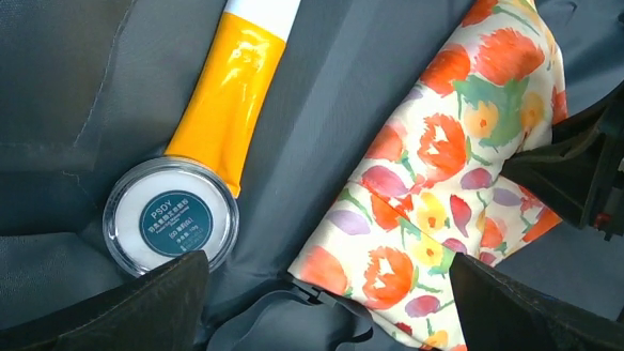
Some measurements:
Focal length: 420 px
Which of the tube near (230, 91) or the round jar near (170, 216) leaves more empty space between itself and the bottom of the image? the tube
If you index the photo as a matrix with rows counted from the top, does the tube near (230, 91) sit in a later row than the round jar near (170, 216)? no
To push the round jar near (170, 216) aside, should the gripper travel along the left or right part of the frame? left
